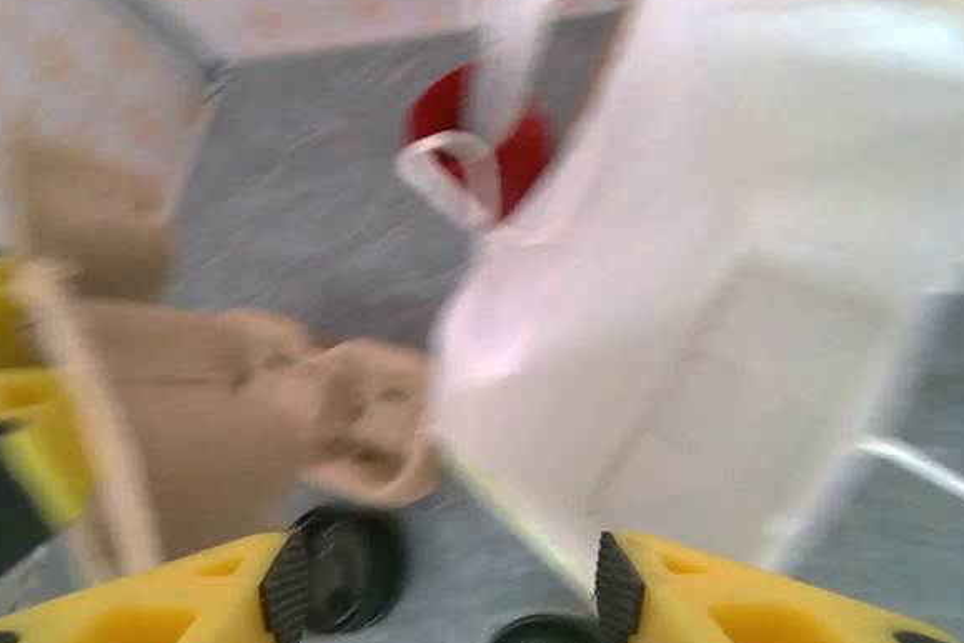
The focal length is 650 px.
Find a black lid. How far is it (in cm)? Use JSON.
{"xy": [358, 555], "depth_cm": 47.2}
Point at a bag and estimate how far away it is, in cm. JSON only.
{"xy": [671, 367], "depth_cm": 46.8}
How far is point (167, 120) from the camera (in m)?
0.856
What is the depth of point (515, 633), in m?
0.342
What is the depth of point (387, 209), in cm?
63.7
